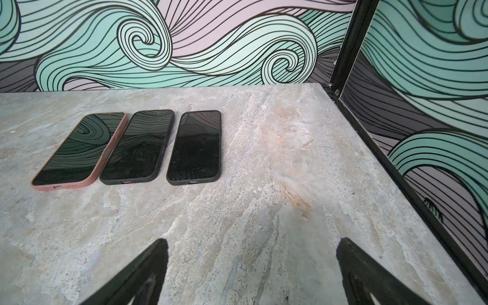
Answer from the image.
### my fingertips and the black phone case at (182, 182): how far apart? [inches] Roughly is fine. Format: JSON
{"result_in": 7}

